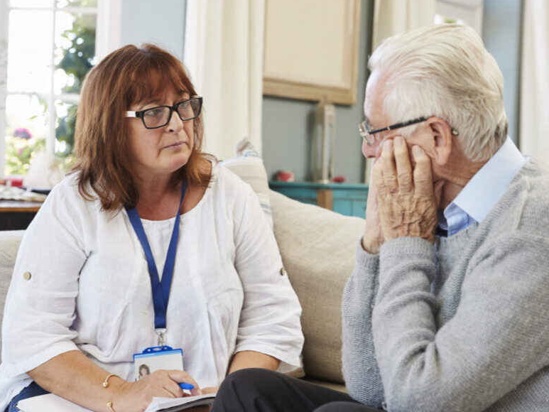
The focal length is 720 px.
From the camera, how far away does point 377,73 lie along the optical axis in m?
1.26

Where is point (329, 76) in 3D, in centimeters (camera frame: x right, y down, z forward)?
(34, -80, 447)

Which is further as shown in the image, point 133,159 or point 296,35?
point 296,35

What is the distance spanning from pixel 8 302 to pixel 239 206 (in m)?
0.56

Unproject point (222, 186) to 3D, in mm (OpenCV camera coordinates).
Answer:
(-125, -47, 1733)

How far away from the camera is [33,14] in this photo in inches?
138

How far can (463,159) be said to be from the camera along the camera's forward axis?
122cm

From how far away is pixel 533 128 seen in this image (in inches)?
223

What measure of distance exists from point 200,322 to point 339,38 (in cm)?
326

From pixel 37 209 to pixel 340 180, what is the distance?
7.26 ft

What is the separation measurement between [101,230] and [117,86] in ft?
1.07

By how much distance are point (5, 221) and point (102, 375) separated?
1279 mm

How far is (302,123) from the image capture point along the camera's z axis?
441cm

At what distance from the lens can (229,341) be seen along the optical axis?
5.36 ft

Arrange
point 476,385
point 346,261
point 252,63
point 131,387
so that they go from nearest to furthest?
point 476,385
point 131,387
point 346,261
point 252,63

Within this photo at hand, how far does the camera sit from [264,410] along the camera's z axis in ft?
4.04

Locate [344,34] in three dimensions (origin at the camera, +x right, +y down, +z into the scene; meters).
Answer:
(0.43, -1.07, 4.53)

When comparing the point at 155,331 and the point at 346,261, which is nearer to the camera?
the point at 155,331

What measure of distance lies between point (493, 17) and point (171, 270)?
16.3 ft

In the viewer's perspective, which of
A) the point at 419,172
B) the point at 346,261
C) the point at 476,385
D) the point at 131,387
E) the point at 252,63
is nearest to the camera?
the point at 476,385

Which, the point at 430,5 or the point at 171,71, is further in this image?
the point at 430,5

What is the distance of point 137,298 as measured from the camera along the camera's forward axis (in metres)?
1.55

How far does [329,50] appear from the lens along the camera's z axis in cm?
445
